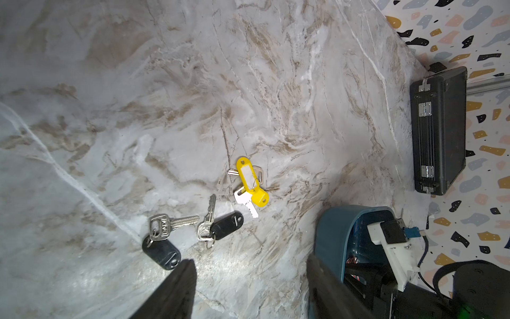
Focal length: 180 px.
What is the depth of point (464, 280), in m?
0.195
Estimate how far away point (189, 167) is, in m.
0.210
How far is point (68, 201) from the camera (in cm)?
16.0
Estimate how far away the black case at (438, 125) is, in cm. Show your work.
Real span ≈ 29.8 cm
Edge pixels: (438, 72), (438, 194)
Span in pixels = 194 - 72 = 122 px
Distance = focal length × real span / span in pixels = 180 × 29.8 / 122 = 44.0 cm
